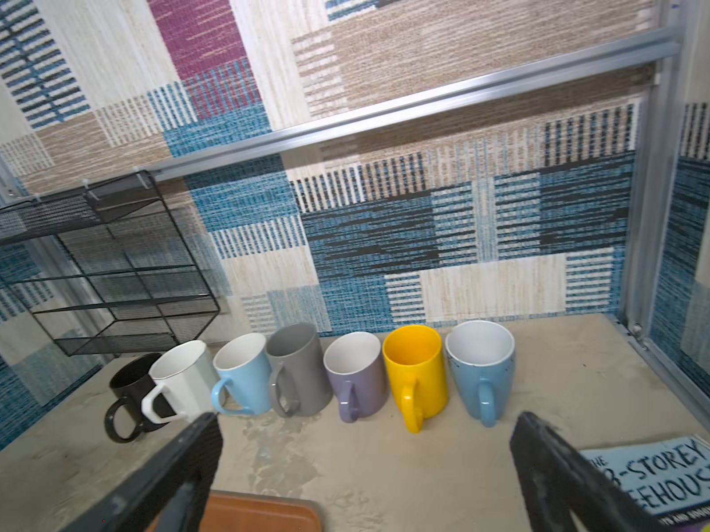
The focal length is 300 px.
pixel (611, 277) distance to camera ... 20 inches
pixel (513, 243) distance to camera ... 20 inches
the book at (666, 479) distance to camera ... 10 inches
